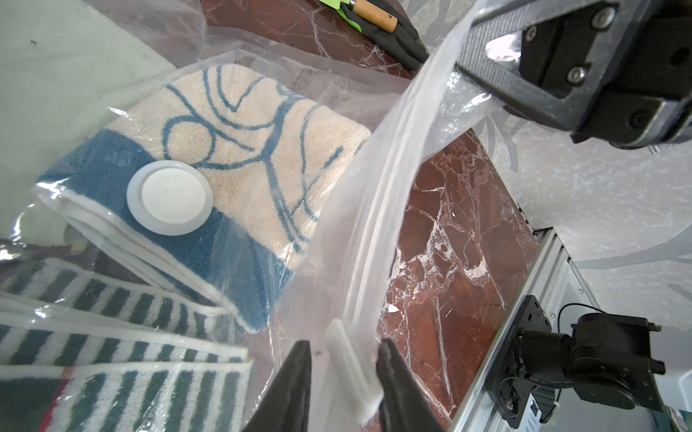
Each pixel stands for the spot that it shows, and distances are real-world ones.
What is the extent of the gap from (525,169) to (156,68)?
2.215ft

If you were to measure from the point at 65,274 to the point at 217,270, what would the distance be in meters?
0.082

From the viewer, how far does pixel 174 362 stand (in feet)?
0.511

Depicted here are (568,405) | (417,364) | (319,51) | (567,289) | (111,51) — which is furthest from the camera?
(567,289)

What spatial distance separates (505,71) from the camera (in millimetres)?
121

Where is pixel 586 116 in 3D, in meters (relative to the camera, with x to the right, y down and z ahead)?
(0.129, -0.049, 0.129)

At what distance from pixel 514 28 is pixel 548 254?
573 millimetres

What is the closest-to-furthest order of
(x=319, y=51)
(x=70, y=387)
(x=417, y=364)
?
(x=70, y=387)
(x=417, y=364)
(x=319, y=51)

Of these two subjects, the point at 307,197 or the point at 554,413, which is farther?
the point at 554,413

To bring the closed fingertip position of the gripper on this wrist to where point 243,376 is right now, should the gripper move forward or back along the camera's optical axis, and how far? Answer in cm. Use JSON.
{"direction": "forward", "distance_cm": 7.9}

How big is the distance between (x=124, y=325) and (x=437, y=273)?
1.114ft

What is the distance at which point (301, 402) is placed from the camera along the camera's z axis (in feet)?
0.242

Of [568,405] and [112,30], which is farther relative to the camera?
[568,405]

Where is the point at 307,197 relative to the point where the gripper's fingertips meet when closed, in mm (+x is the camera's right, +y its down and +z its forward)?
(-32, -64, 113)

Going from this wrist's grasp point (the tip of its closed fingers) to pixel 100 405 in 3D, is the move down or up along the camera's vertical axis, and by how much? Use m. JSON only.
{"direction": "down", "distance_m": 0.050}

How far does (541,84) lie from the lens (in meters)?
0.133

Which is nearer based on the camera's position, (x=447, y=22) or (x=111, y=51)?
(x=111, y=51)

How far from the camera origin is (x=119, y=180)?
164 millimetres

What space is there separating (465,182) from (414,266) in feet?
0.693

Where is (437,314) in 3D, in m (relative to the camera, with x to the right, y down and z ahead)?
(0.128, 0.129, 0.333)

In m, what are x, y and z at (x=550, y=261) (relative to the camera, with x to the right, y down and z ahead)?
(0.442, 0.096, 0.518)

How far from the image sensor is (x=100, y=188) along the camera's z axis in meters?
0.158

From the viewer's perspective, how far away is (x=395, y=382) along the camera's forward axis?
0.230ft

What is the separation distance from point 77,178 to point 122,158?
2.6 cm

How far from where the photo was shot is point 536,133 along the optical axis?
515 mm

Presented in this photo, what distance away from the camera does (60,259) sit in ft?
0.479

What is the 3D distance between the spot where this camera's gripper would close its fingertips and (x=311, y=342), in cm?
10.2
